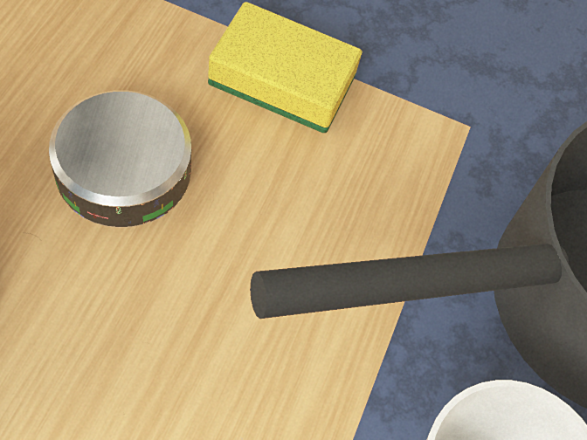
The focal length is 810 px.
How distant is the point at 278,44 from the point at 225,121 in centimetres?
6.4

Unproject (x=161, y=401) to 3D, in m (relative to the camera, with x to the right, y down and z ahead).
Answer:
(-0.074, 0.102, 0.460)

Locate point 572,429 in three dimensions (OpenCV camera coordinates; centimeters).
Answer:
(13.6, 10.2, 39.2)

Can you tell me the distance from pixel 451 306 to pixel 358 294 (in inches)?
5.80

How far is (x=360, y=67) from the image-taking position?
596 millimetres

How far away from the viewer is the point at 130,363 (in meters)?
0.468

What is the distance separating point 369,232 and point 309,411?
126 mm

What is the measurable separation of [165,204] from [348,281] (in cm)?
16.5

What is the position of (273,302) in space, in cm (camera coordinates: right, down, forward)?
(-0.9, 3.7, 36.6)

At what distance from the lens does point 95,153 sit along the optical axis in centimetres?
49.2

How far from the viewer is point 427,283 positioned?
1.299ft

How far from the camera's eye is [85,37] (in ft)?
1.893

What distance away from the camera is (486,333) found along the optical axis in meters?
0.505

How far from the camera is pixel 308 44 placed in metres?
0.559

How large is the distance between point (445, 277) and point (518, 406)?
0.076 metres

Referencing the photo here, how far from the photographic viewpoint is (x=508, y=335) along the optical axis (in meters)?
0.506

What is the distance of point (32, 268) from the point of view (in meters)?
0.489
